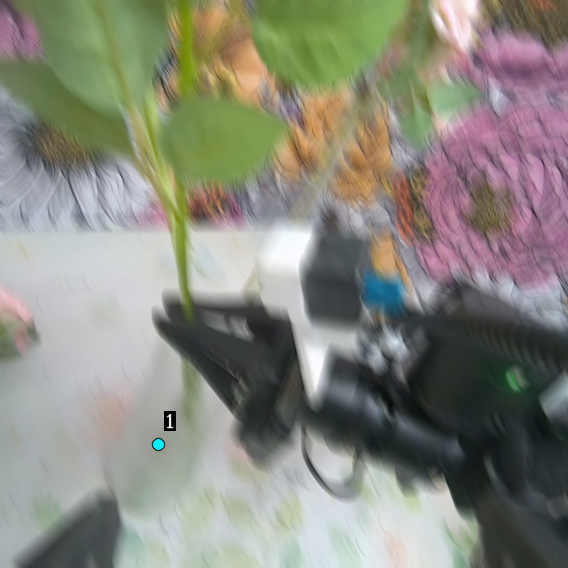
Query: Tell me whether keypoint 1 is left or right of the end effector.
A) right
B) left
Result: B
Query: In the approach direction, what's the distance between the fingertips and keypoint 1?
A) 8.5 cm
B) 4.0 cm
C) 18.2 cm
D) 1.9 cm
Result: C
